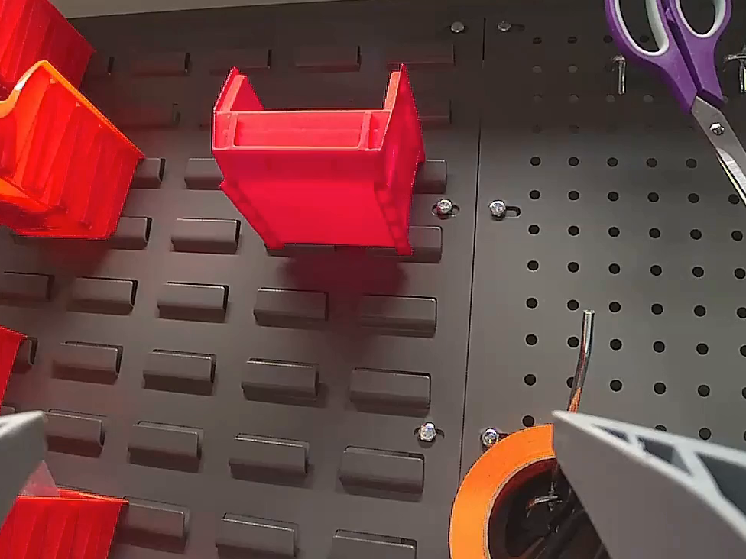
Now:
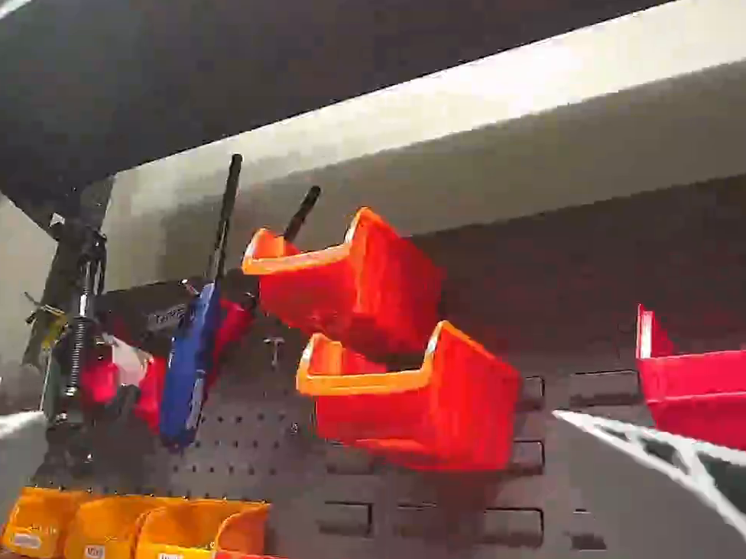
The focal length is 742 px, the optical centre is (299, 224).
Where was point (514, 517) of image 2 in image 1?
[109, 286]
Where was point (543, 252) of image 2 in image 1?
[193, 45]
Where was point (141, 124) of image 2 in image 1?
out of view
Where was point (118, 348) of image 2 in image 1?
out of view
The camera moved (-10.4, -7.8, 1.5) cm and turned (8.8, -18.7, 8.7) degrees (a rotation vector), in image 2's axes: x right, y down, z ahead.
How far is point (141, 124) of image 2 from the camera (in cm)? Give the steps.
In image 1: out of view, so can't triangulate
Estimated depth ≈ 92.2 cm
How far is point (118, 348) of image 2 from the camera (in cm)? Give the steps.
In image 1: out of view, so can't triangulate
Estimated depth ≈ 74.5 cm
